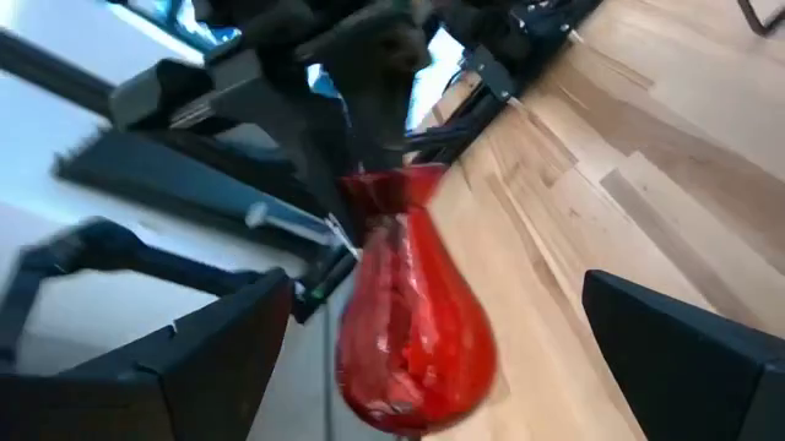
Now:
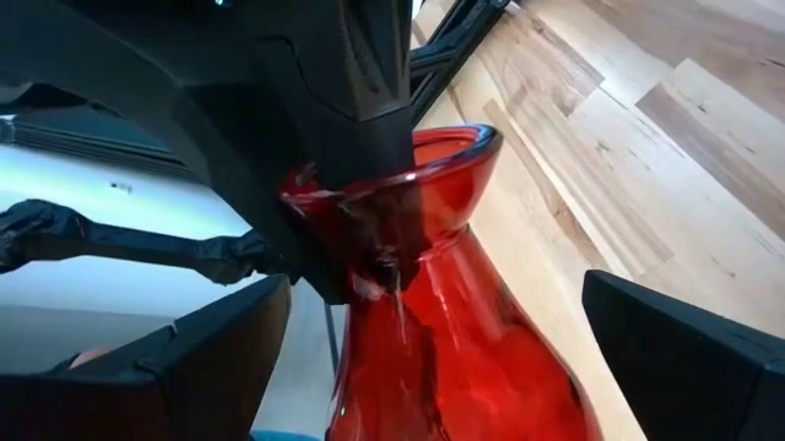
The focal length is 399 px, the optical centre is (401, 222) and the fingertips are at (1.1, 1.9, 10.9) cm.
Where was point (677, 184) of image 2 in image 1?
[627, 244]
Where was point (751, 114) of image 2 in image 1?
[677, 195]
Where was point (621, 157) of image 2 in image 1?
[587, 221]
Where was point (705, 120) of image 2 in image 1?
[647, 197]
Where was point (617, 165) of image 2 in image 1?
[584, 228]
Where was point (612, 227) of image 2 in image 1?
[577, 276]
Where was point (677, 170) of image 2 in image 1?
[627, 233]
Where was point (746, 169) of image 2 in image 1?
[673, 235]
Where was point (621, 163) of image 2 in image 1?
[587, 226]
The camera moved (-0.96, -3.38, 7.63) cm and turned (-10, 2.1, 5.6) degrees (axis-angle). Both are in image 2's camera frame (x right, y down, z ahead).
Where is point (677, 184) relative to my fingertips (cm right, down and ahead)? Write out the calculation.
In image 1: (627, 244)
Lens distortion: small
Without the rotation = (627, 244) rotated by (10, -2.1, -5.6) degrees = (608, 153)
Shift in x = 608 − 677 = -69 px
Pixels from centre = 608 − 401 = 207 px
Depth = (focal length × move right − pixels from centre × move ahead) ÷ shift = (399 × (-0.96) − 207 × 7.63) ÷ (-69) = (-383.04 − 1579.41) ÷ (-69) = -1962.45 ÷ (-69) = 28.4 cm
Right of the camera ≈ 19.9 cm
Down from the camera ≈ -2.8 cm
From the fingertips = (right, down, depth) − fingertips = (19.9, -2.8, 28.4) − (1.1, 1.9, 10.9) = (18.8, -4.7, 17.5) cm
If I closed now, would that point be between the fingertips? no
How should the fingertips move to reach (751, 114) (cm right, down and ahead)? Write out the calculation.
In image 1: (677, 195)
Lens distortion: small
Without the rotation = (677, 195) rotated by (10, -2.1, -5.6) degrees = (657, 98)
Shift in x = 657 − 751 = -94 px
Pixels from centre = 657 − 401 = 256 px
Depth = (focal length × move right − pixels from centre × move ahead) ÷ shift = (399 × (-0.96) − 256 × 7.63) ÷ (-94) = (-383.04 − 1953.28) ÷ (-94) = -2336.32 ÷ (-94) = 24.9 cm
Right of the camera ≈ 22.1 cm
Down from the camera ≈ -6.8 cm
From the fingertips = (right, down, depth) − fingertips = (22.1, -6.8, 24.9) − (1.1, 1.9, 10.9) = (21.0, -8.7, 14.0) cm
If I closed now, would that point be between the fingertips? no
